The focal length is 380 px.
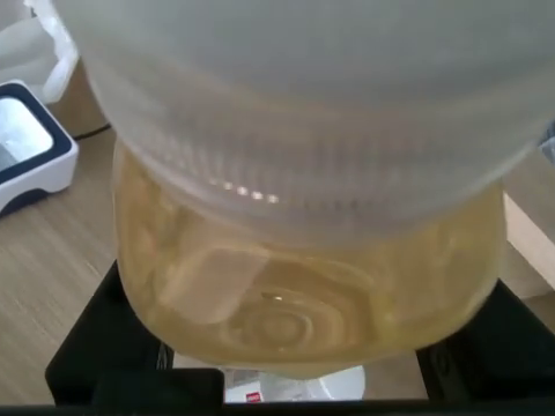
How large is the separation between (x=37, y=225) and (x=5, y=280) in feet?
0.192

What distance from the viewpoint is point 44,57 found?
16.54 inches

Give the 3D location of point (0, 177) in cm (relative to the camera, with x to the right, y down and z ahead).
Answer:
(-22.7, -2.5, 29.0)

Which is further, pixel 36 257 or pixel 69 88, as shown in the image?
pixel 69 88

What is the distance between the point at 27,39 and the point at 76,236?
253mm

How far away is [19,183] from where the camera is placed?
29.9 cm

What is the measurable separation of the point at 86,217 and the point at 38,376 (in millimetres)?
153

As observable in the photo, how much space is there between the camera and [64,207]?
36.8 cm

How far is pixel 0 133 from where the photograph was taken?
305mm

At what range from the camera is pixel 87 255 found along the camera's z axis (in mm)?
360

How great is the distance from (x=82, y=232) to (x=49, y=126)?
0.356 feet

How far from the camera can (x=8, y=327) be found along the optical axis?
295mm

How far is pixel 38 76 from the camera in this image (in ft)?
1.313

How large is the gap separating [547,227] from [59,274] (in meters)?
0.436

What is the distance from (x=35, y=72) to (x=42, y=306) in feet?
0.865

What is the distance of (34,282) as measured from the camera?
32.1cm

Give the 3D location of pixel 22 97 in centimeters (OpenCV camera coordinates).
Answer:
(-23.4, -10.2, 32.5)

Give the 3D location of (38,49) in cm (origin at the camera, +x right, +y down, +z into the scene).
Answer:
(-28.3, -18.9, 42.1)

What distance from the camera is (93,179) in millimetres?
401

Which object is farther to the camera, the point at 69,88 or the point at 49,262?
the point at 69,88
